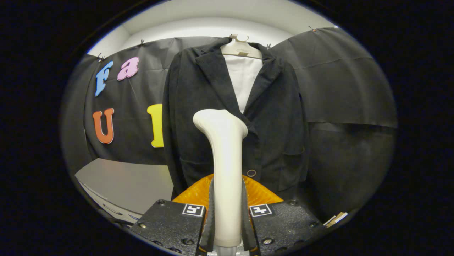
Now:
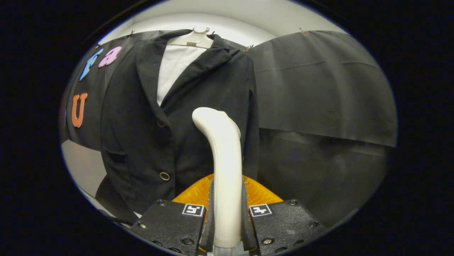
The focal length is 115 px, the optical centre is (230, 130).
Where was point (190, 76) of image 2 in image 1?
[264, 87]
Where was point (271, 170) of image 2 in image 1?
[313, 158]
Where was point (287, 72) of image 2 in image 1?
[312, 70]
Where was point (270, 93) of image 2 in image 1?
[302, 90]
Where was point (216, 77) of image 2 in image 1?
[278, 86]
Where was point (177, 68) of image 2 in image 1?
[245, 79]
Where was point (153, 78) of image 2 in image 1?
[230, 90]
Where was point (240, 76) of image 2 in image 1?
[292, 83]
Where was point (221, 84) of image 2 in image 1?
[283, 92]
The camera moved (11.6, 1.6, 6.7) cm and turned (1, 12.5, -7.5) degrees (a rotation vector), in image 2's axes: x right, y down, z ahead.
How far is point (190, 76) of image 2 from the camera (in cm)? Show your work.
Same point in image 1: (264, 87)
Lens distortion: too large to triangulate
Estimated depth: about 19.4 cm
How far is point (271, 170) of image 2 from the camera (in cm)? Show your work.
Same point in image 1: (313, 158)
Lens distortion: too large to triangulate
Estimated depth: about 48.7 cm
